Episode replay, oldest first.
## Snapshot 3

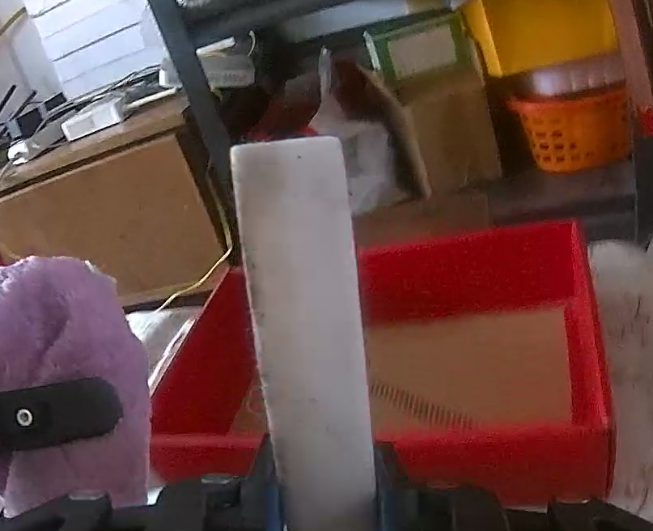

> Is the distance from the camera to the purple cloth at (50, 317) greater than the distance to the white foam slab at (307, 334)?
yep
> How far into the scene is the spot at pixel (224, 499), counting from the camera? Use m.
It's about 0.088 m away.
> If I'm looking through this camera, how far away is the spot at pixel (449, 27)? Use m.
Maybe 0.811 m.
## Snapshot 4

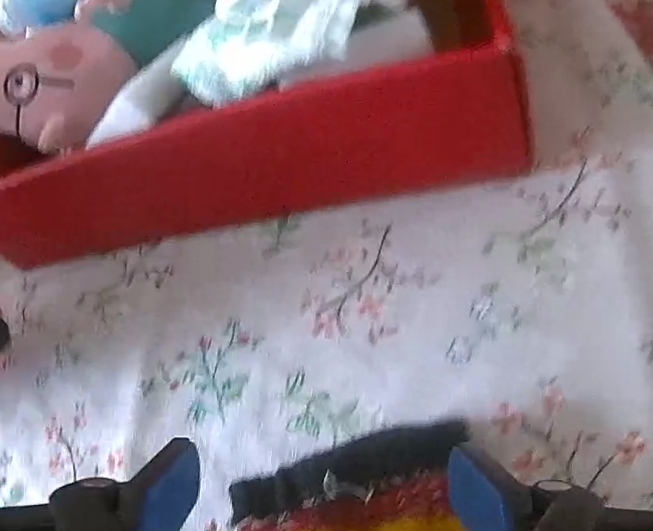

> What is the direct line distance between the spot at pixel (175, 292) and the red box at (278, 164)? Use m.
That's roughly 0.079 m.
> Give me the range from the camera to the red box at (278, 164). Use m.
Somewhere near 0.240 m.
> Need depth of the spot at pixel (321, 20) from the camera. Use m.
Its depth is about 0.197 m.
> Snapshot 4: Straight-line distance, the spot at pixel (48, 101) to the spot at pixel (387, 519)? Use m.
Just about 0.250 m.
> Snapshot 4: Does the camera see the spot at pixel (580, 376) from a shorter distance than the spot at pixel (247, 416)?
yep
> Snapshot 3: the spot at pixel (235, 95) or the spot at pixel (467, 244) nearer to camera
The spot at pixel (467, 244), it seems.
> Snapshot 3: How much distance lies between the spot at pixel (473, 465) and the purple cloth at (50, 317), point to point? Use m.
0.214 m
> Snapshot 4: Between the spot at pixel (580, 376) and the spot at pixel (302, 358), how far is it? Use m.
About 0.104 m.
